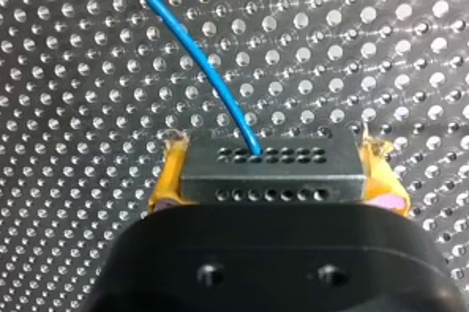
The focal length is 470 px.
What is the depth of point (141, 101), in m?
0.344
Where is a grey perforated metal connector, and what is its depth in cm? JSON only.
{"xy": [270, 185], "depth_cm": 11.7}
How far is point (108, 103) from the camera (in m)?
0.352
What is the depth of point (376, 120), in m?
0.308
